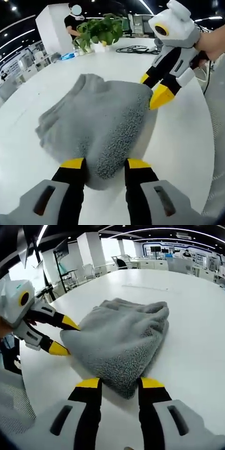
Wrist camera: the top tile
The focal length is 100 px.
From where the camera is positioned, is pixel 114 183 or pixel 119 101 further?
pixel 119 101

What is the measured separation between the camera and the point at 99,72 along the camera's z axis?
14.02 inches

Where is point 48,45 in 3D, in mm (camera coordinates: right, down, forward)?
(-2180, -2356, 2314)

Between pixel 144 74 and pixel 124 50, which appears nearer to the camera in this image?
pixel 144 74

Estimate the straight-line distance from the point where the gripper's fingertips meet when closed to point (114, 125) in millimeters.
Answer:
43

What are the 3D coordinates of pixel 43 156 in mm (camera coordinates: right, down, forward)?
(-139, 89, 150)

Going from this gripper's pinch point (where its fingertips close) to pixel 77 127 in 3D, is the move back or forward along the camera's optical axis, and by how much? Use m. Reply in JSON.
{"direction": "forward", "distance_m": 0.036}

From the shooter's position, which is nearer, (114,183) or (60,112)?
(114,183)

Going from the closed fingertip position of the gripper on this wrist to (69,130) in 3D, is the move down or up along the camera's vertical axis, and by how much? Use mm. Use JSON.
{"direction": "up", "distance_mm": 21}

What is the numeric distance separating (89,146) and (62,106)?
0.465 feet

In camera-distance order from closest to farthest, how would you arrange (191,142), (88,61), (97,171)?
(97,171)
(191,142)
(88,61)

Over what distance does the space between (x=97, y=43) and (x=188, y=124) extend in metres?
0.636

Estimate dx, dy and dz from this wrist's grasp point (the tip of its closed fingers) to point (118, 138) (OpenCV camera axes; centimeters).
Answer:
(1.5, -1.8, 0.9)

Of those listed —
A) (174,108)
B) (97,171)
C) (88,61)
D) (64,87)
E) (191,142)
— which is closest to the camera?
(97,171)

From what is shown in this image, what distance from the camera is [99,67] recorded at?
0.397 meters

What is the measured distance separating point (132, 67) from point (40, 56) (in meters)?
3.257

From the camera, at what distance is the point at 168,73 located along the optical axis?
130 mm

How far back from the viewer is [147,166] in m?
0.085

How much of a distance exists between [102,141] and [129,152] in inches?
1.71

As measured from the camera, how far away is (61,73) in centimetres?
45.9

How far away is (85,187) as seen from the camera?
111 mm

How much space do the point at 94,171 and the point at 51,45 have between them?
375.0 centimetres

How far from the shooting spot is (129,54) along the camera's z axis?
505 mm

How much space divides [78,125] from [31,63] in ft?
11.463

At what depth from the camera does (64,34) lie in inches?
81.55

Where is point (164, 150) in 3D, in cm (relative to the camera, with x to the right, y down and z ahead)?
(8.4, 6.0, 13.6)

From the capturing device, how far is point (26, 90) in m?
0.449
